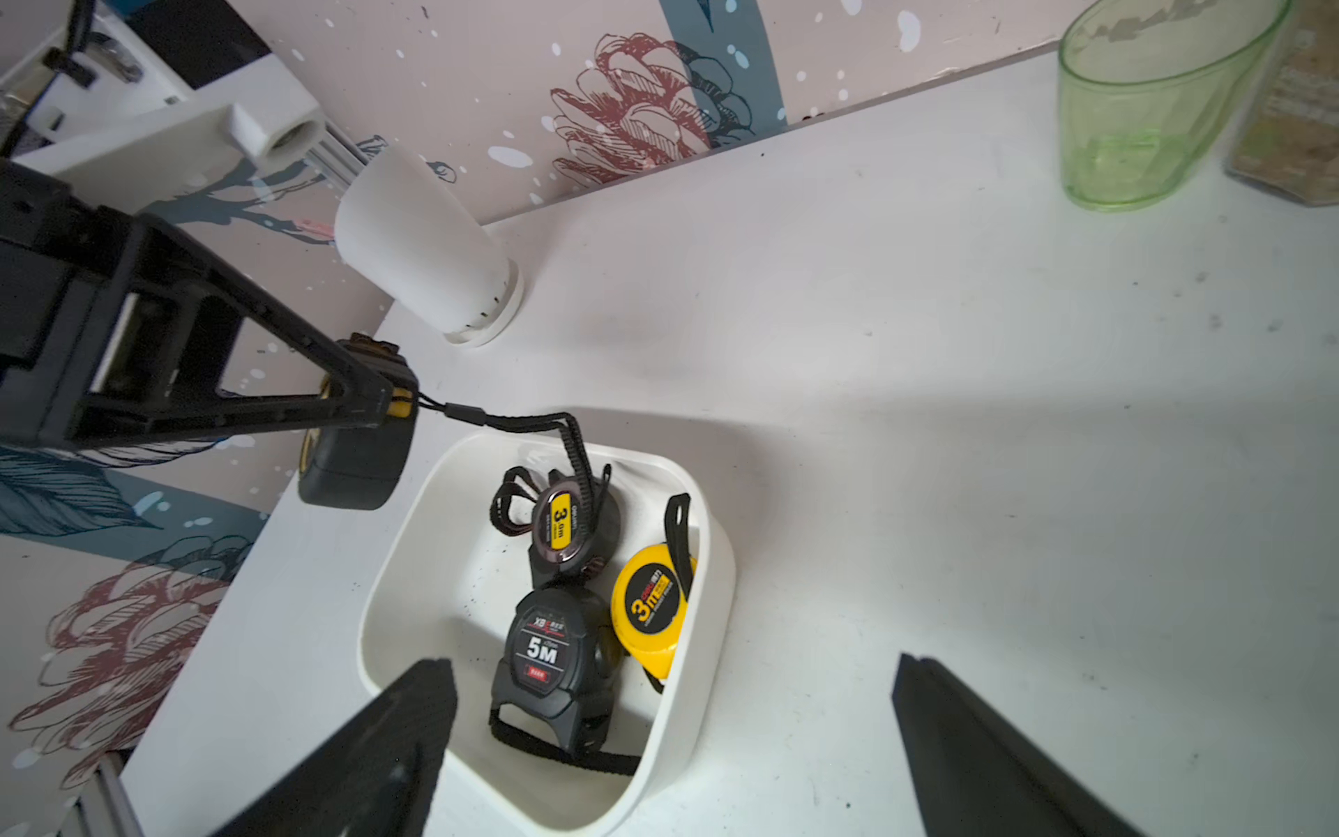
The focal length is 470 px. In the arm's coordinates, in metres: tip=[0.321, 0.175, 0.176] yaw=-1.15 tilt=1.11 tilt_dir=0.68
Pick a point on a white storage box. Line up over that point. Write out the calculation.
White storage box: at (453, 582)
Going straight down, the gripper lands at: (835, 722)
Offset right in the picture ≈ -0.273 m
Offset up in the picture ≈ 0.088 m
Picture right, in the arm's axes = (cos(yaw), sin(yaw)) = (cos(-1.15), sin(-1.15)) = (0.408, -0.913)
Picture up, in the arm's axes = (-sin(yaw), cos(yaw)) = (0.913, 0.408)
Move = offset right · picture right + offset up · picture up = -0.273 · (0.408, -0.913) + 0.088 · (0.913, 0.408) = (-0.031, 0.285) m
Goal = tip + move = (0.321, 0.175) + (-0.031, 0.285) = (0.290, 0.460) m
Distance to move = √((-0.031)² + 0.285²) = 0.287 m
Lined up before moving (within 0.02 m)? 0.287 ≥ 0.02, so no
